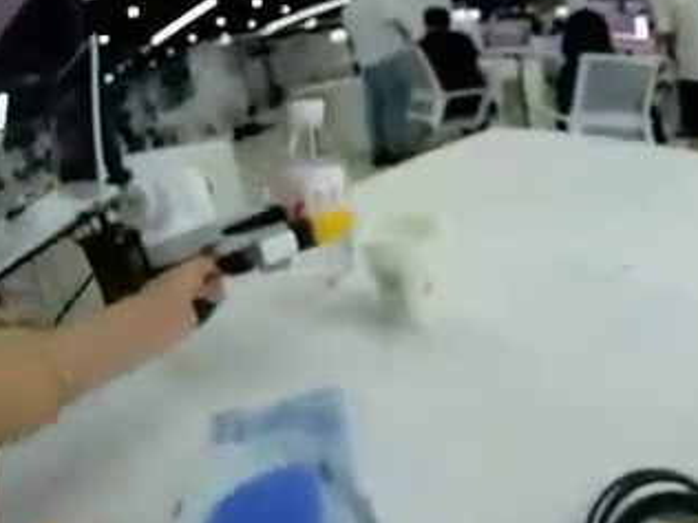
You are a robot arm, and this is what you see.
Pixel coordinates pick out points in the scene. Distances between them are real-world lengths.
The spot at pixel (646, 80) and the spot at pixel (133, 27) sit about 5.15m from each other.
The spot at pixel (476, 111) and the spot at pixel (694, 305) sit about 2.66m from each other.
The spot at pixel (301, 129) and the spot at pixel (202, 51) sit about 5.60m from each other.
